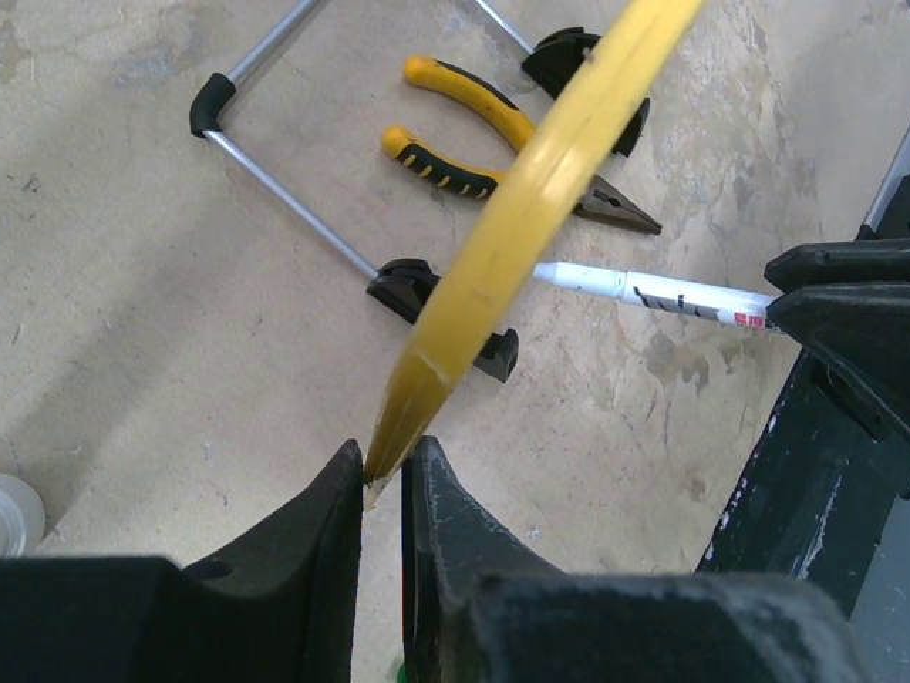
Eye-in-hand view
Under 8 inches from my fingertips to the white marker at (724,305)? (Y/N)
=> Y.
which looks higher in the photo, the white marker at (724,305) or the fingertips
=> The white marker at (724,305).
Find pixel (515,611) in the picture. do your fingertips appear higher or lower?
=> Higher.
